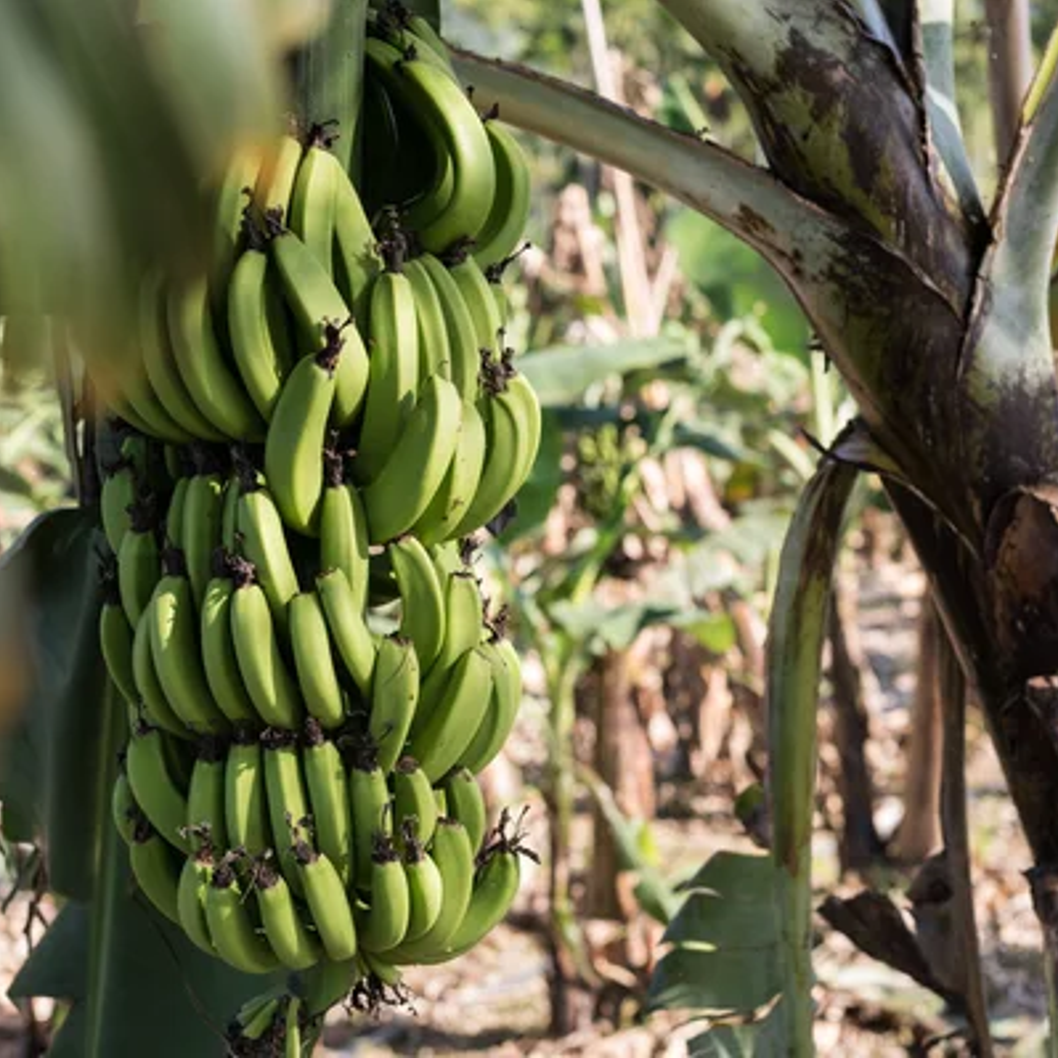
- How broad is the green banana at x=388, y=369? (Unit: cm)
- I'd say 3.7 cm.
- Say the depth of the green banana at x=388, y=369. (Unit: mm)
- The camera is 1866 mm from the green banana at x=388, y=369.
